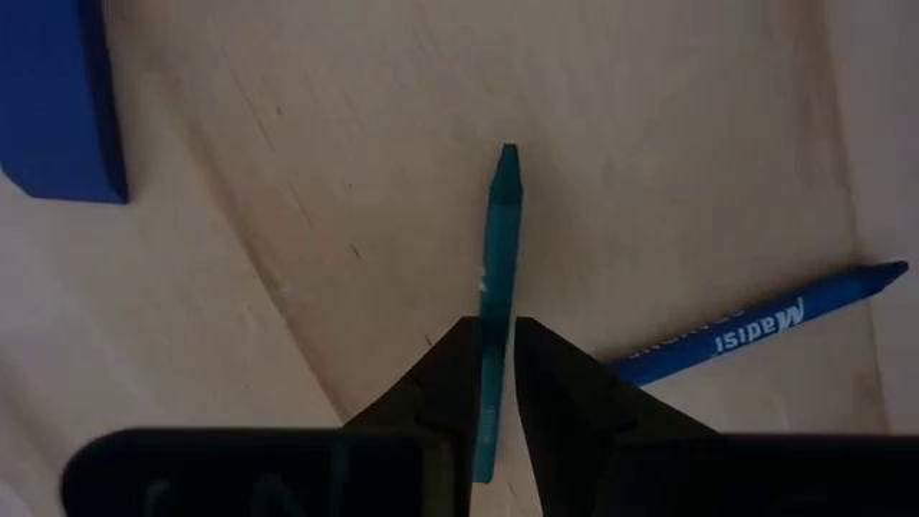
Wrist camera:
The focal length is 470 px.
Moving sideways, through which edge could the blue crayon seen at (747, 333) leave the frame only after the longer trip: right or left?
[a] left
[b] right
a
Viewing this photo on a small screen that starts at the top and scrolls down, which of the blue block seen at (58, 101) or the teal crayon seen at (498, 244) comes into view first?
[a] the blue block
[b] the teal crayon
a
If the teal crayon seen at (498, 244) drifted to the right in the image, would it gain clearance from the blue block seen at (58, 101)?
[a] yes
[b] no
a
